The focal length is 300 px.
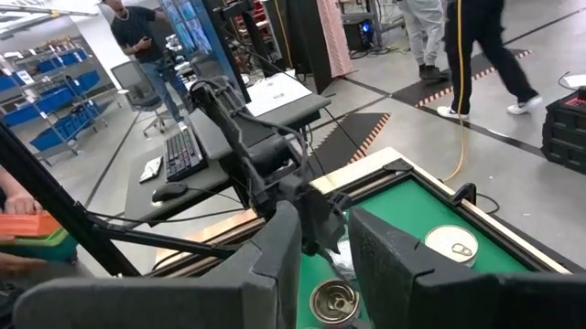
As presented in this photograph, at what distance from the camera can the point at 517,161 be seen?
1.909 metres

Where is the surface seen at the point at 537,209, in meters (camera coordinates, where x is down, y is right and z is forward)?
(0.234, 1.287, 1.572)

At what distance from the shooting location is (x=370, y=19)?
4652mm

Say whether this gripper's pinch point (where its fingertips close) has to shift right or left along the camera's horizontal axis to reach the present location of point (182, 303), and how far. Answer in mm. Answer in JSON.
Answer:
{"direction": "left", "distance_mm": 24}

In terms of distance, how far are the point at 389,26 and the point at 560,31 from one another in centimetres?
240.3

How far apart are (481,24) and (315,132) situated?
167.0cm

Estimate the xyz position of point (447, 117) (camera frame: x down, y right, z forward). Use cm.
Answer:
(-43.0, 132.9, 261.7)

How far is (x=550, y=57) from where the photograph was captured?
2959mm

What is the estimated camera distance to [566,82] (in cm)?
249.1

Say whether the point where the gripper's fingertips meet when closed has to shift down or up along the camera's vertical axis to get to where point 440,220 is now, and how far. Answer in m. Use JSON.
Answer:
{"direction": "down", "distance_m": 0.100}

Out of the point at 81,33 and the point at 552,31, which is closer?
the point at 552,31

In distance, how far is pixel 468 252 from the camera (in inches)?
20.18

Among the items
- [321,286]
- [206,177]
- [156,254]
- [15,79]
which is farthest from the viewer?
[15,79]

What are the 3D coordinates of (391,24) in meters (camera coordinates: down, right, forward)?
(-2.461, 1.637, 5.121)

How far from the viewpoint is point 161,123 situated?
4.699m

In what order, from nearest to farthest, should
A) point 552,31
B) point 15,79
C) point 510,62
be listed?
point 510,62
point 552,31
point 15,79

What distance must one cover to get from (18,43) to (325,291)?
6207 millimetres

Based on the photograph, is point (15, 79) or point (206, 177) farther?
point (15, 79)

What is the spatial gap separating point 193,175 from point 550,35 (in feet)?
14.216

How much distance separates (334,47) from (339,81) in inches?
21.74

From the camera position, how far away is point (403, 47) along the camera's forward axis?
4.644m

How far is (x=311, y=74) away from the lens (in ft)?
12.538

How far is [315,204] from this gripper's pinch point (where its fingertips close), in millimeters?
327

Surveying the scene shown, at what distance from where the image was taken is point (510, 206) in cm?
163.7

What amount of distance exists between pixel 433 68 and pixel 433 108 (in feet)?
2.689

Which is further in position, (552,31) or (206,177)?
(552,31)

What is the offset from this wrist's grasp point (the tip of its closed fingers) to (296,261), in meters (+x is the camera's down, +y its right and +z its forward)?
(0.012, -0.011, -0.015)
